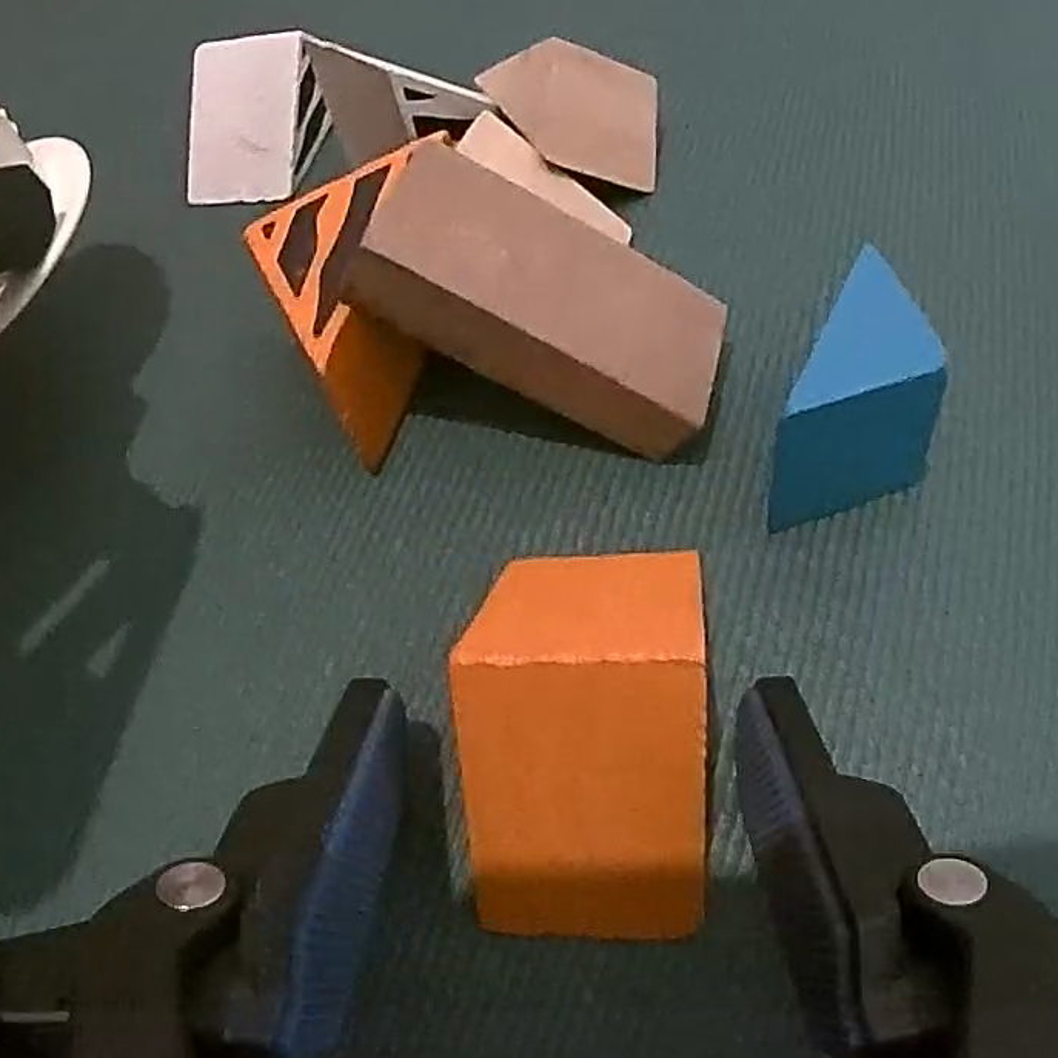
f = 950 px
Viewed upside down, would the brown block at pixel 465,265 look higher in the photo than the orange block at pixel 585,661? no
Scrolling through this picture from its upper end, which of the brown block at pixel 465,265 or the orange block at pixel 585,661 do you come across first? the brown block
